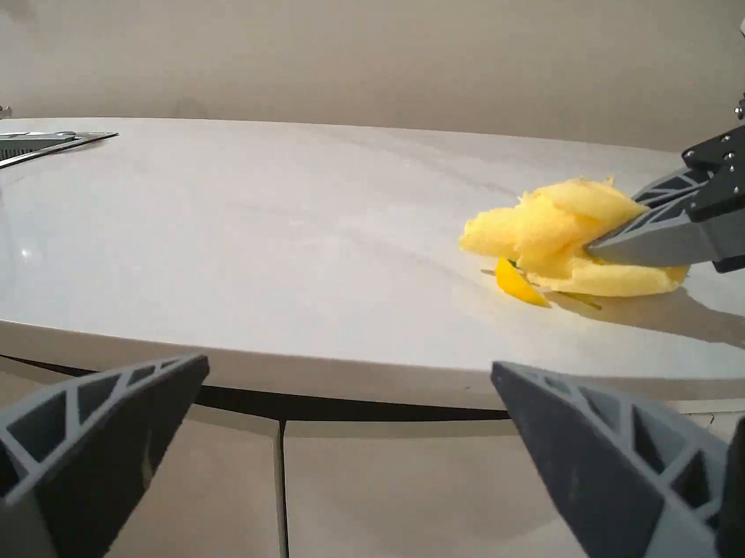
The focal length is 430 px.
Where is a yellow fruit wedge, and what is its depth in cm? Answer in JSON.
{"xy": [513, 287], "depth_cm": 22.8}
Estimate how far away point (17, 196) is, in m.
0.359
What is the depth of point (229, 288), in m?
0.220
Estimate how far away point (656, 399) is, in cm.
16.3
